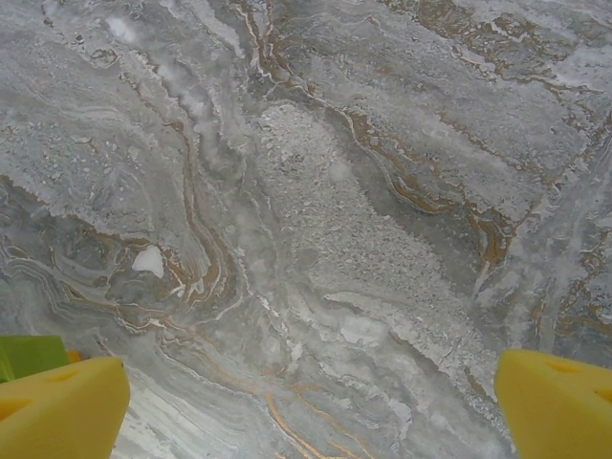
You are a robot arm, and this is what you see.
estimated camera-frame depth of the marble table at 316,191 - 22.3cm
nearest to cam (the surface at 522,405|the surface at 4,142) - the surface at 522,405
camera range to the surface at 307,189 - 22.4cm
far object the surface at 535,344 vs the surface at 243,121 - the surface at 243,121
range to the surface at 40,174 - 25.4cm
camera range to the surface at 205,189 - 23.4cm
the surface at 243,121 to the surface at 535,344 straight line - 21.0cm
